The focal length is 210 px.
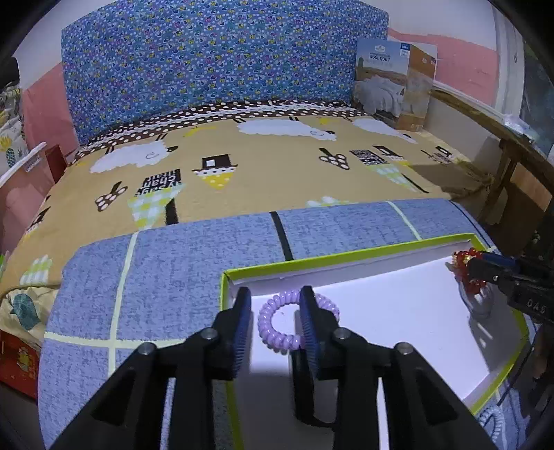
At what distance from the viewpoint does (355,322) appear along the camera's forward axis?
0.459ft

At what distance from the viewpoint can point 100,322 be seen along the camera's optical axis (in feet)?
0.410

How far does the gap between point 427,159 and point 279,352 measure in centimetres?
83.2

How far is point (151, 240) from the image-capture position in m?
0.193

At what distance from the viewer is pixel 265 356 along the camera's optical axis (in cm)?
12.4

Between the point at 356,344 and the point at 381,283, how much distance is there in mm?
111

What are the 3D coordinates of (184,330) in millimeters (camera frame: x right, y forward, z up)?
(-65, 134, -67)

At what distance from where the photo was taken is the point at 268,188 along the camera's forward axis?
0.389m

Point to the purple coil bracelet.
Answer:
(277, 320)

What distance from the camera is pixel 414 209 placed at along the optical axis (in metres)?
0.242

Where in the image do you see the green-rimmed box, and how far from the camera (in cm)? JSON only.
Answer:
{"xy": [346, 254], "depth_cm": 14.7}

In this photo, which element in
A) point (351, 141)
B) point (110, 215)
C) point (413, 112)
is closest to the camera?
point (110, 215)

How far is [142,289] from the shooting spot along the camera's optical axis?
154mm

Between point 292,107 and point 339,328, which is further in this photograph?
point 292,107

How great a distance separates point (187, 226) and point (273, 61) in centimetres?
111.1

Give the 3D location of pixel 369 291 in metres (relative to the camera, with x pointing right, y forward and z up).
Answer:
(0.078, 0.159, -0.044)

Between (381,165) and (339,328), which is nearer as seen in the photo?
(339,328)

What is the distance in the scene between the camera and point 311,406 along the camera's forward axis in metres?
0.086

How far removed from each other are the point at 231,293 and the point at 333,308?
0.073 m
